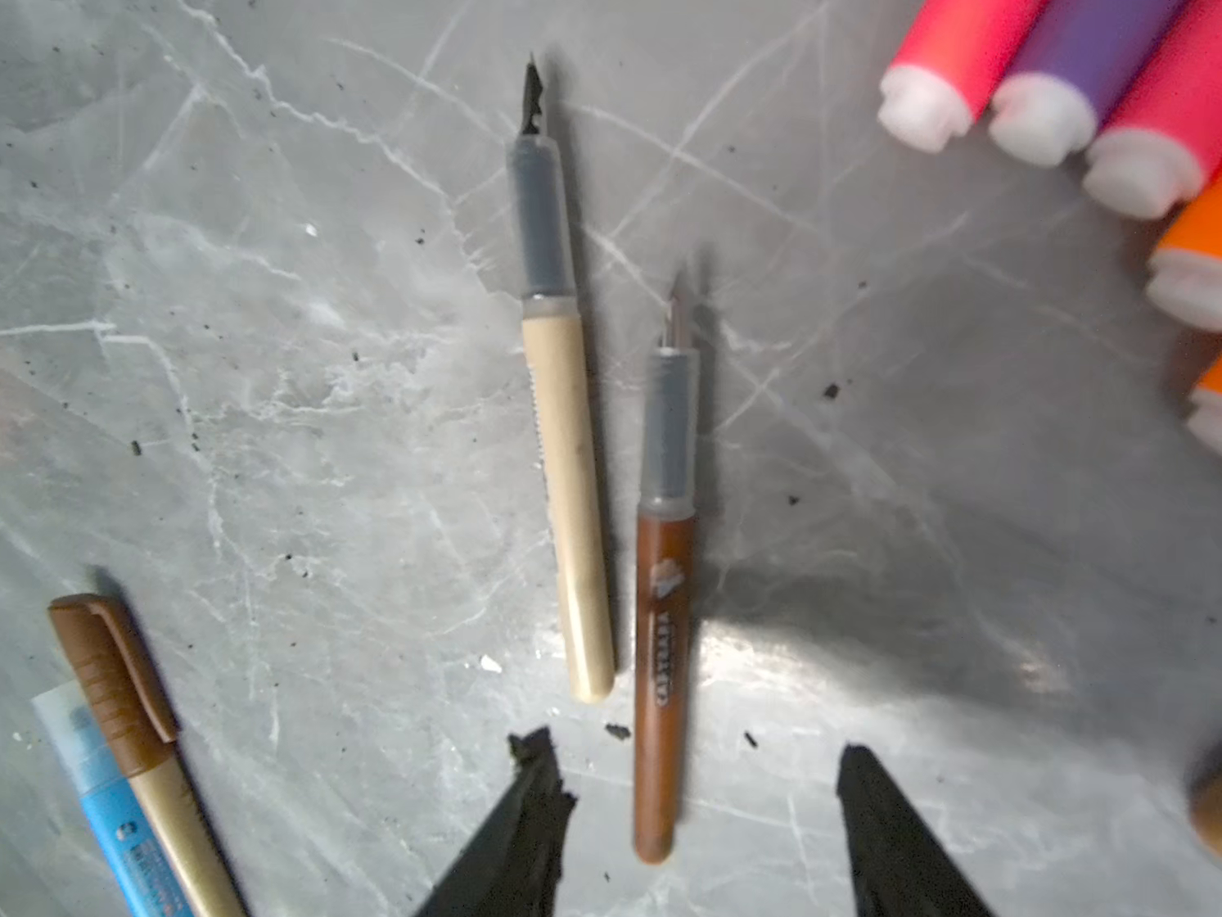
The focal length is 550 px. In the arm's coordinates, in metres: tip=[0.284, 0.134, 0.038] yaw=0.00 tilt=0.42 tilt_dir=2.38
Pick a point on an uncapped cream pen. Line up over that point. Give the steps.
Uncapped cream pen: at (563, 497)
Where the gripper would land: (729, 684)
Gap right in the picture ≈ -0.035 m
Gap up in the picture ≈ 0.039 m
Picture right, in the arm's axes = (cos(yaw), sin(yaw)) = (cos(0.00), sin(0.00)) = (1.000, 0.000)
Picture up, in the arm's axes = (-sin(yaw), cos(yaw)) = (0.000, 1.000)
Move = gap right × picture right + gap up × picture up = -0.035 × (1.000, 0.000) + 0.039 × (0.000, 1.000) = (-0.035, 0.039) m
New position = tip + move = (0.284, 0.134) + (-0.035, 0.039) = (0.249, 0.173) m
Distance to move = √((-0.035)² + 0.039²) = 0.052 m
Already lined up (within 0.02 m)? 0.052 ≥ 0.02, so no
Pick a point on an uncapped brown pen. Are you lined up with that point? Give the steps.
Uncapped brown pen: at (661, 598)
Where the gripper would land: (729, 684)
Gap right in the picture ≈ -0.012 m
Gap up in the picture ≈ 0.021 m
Picture right, in the arm's axes = (cos(yaw), sin(yaw)) = (cos(0.00), sin(0.00)) = (1.000, 0.000)
Picture up, in the arm's axes = (-sin(yaw), cos(yaw)) = (0.000, 1.000)
Move = gap right × picture right + gap up × picture up = -0.012 × (1.000, 0.000) + 0.021 × (0.000, 1.000) = (-0.012, 0.021) m
New position = tip + move = (0.284, 0.134) + (-0.012, 0.021) = (0.272, 0.155) m
Distance to move = √((-0.012)² + 0.021²) = 0.024 m
Lined up (within 0.02 m)? 0.024 ≥ 0.02, so no
